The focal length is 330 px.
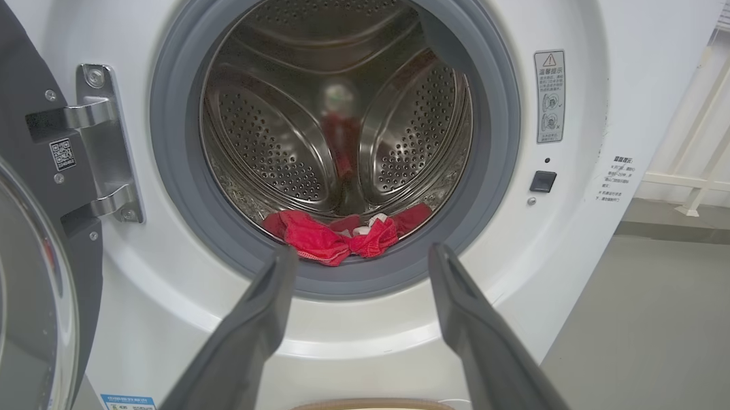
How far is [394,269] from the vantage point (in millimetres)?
384

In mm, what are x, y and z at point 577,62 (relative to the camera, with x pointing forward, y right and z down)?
(291, 185, -124)

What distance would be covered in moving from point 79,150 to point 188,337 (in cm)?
23.2

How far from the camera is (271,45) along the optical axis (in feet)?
1.935

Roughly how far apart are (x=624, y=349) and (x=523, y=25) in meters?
0.882

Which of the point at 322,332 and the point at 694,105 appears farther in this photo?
the point at 694,105

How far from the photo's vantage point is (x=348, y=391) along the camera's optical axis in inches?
17.12

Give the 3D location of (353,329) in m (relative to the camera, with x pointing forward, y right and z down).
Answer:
(0.408, -0.014, 0.159)

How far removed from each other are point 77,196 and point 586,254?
19.33 inches

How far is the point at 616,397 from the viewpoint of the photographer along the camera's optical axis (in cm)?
65.3

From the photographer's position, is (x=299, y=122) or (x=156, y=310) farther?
(x=299, y=122)

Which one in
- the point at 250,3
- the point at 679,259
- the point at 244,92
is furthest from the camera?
the point at 679,259

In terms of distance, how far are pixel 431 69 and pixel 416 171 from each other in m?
0.195

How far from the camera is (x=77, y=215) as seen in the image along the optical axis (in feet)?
0.855

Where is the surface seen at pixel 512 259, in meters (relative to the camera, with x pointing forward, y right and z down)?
(0.382, 0.172, 0.064)

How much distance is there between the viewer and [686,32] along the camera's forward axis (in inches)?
10.69

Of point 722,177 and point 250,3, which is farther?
point 722,177

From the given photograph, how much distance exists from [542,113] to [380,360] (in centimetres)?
33.4

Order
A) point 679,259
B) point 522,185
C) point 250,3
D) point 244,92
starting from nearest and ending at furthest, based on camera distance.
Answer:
point 250,3
point 522,185
point 244,92
point 679,259

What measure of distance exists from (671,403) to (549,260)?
2.114 ft

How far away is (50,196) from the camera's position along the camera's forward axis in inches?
8.89

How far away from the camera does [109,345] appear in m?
0.366

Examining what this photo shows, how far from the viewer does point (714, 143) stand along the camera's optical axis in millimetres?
1349
